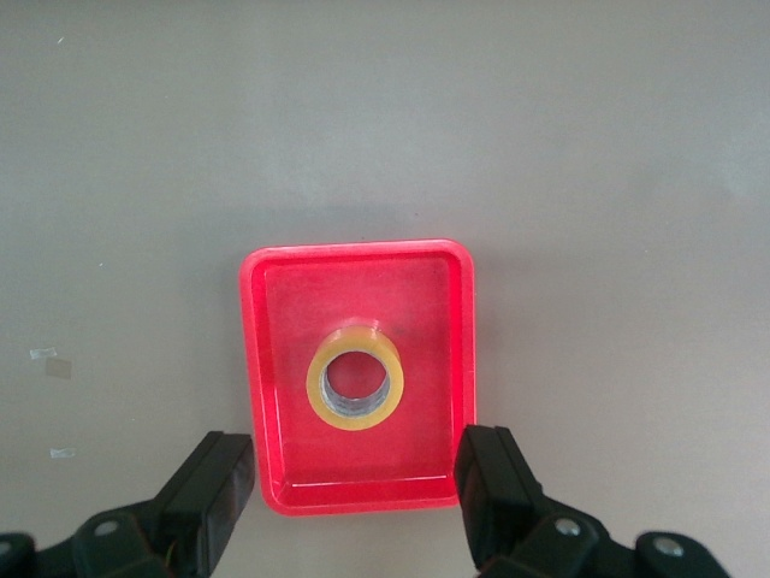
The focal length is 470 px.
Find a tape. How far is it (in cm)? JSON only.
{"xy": [351, 414], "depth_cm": 54.1}
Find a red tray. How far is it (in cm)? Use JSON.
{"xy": [407, 289], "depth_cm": 56.0}
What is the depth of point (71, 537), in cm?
13.2
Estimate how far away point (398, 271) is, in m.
0.555
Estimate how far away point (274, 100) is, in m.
0.520
